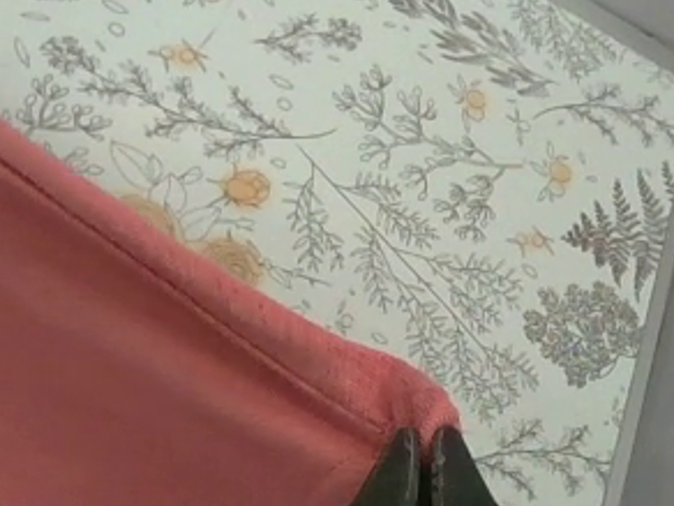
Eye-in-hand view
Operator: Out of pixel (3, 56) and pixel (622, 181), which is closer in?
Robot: Pixel (3, 56).
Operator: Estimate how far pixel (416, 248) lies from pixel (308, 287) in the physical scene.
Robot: Approx. 5.8 cm.
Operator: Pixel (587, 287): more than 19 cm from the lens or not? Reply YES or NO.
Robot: YES.
